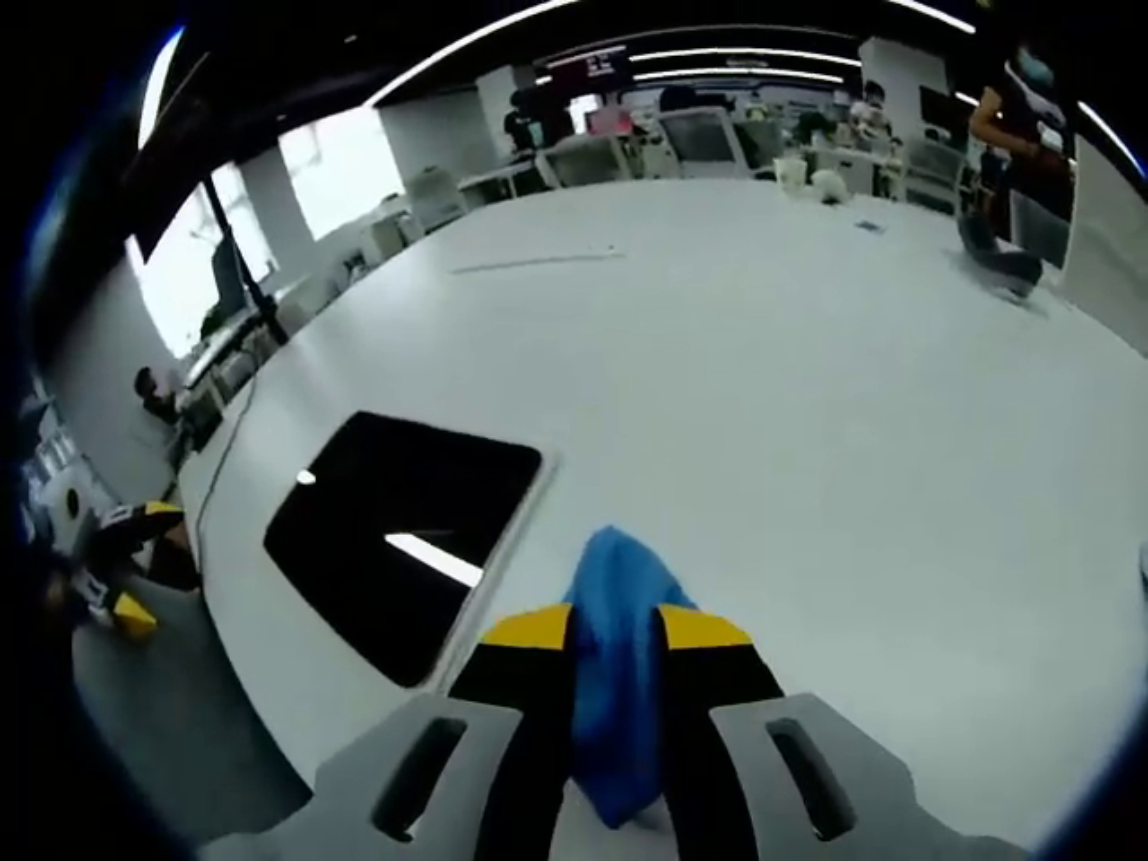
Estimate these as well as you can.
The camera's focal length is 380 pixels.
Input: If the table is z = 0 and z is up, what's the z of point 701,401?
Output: Its height is 0 mm.
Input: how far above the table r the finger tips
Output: The tips are 31 mm up.
